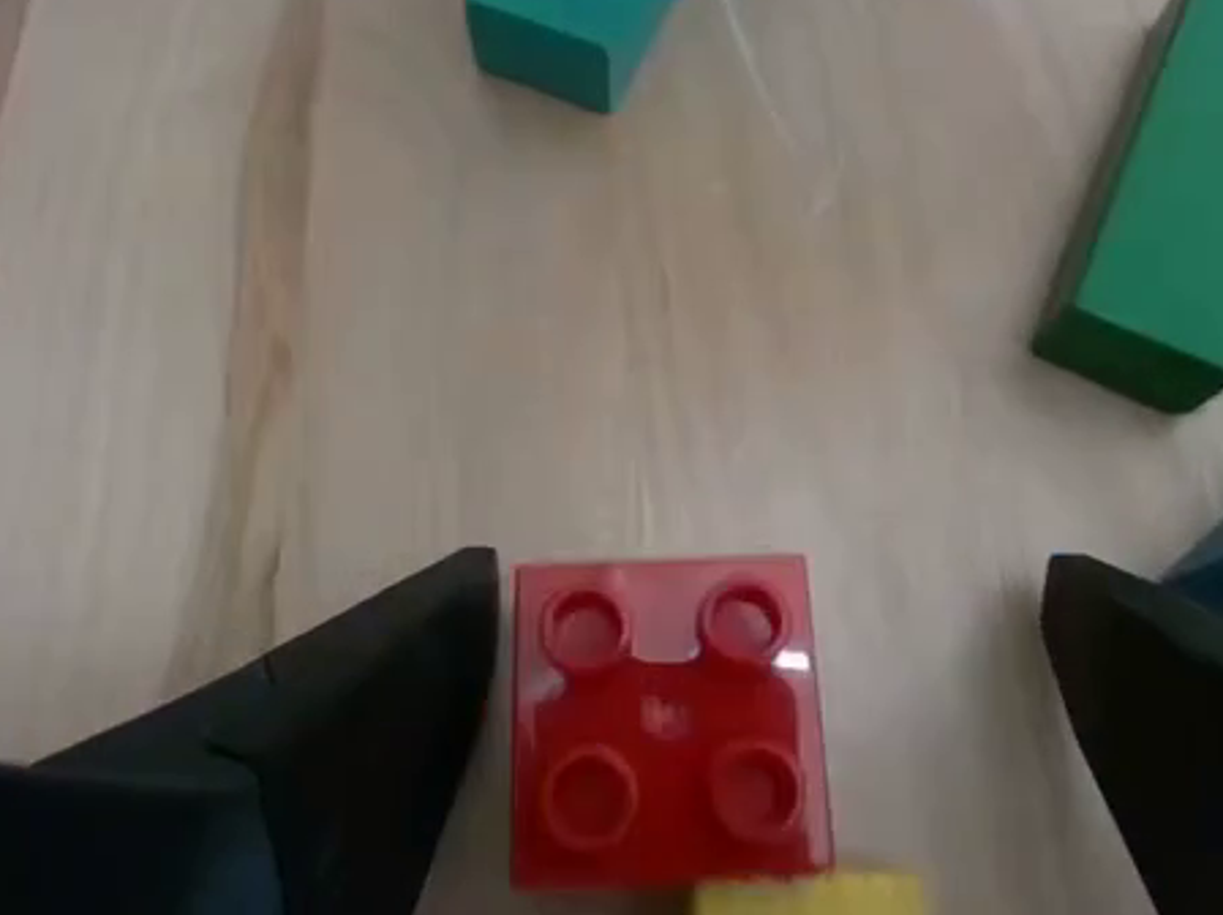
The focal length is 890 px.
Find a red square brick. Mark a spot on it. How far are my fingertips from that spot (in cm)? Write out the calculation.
Where the fingertips would meet: at (772, 584), depth ≈ 10.9 cm
Red square brick: at (671, 728), depth ≈ 8.7 cm
Ahead = object depth - fingertip depth = 8.7 - 10.9 = -2.2 cm
Right of the fingertips ≈ -1.2 cm
Down from the fingertips ≈ 1.1 cm
Total distance = sqrt(ahead^2 + right^2 + down^2) = sqrt((-2.2)^2 + (-1.2)^2 + 1.1^2) = 2.7 cm
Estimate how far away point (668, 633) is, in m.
0.091
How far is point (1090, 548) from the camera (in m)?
0.116
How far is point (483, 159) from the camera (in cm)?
13.4
